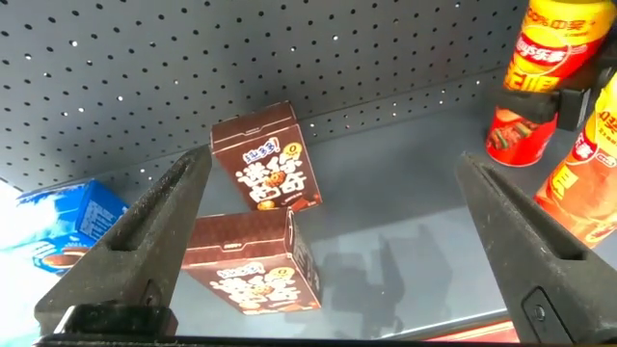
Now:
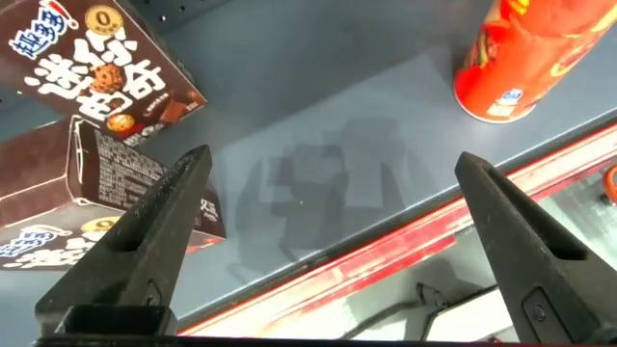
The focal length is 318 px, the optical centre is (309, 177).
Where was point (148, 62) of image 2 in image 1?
[302, 173]
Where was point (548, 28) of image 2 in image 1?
[577, 212]
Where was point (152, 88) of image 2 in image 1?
[295, 188]
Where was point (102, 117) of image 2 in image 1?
[258, 200]
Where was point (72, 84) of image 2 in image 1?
[256, 178]
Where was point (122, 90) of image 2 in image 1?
[279, 186]
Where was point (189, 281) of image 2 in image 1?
[286, 333]
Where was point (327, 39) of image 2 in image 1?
[416, 176]
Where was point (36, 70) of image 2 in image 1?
[244, 169]
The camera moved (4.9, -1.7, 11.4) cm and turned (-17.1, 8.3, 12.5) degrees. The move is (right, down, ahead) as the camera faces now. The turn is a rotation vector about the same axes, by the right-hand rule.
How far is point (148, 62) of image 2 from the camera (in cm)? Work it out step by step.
Same point in image 1: (302, 173)
Lens distortion: small
With the camera's turn undone = (302, 173) rotated by (17.1, -8.3, -12.5) degrees = (242, 82)
Disparity in x = 242 - 148 = 94 px
Pixels from centre = 242 - 309 = -67 px
Depth = (focal length * move right - pixels from centre * move ahead) / disparity = (318 * 4.9 - (-67) * 11.4) / 94 = (1558.2 - (-763.8)) / 94 = 2322 / 94 = 24.7 cm
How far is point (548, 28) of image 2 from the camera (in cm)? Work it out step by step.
Same point in image 1: (577, 212)
Lens distortion: small
With the camera's turn undone = (577, 212) rotated by (17.1, -8.3, -12.5) degrees = (506, 67)
Disparity in x = 506 - 548 = -42 px
Pixels from centre = 506 - 309 = 197 px
Depth = (focal length * move right - pixels from centre * move ahead) / disparity = (318 * 4.9 - 197 * 11.4) / (-42) = (1558.2 - 2245.8) / (-42) = -687.6 / (-42) = 16.4 cm
